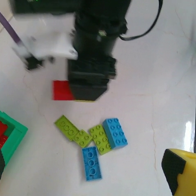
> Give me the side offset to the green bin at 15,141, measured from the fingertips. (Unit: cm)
left: 14.8 centimetres
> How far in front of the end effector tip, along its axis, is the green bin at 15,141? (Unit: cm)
21.6 centimetres
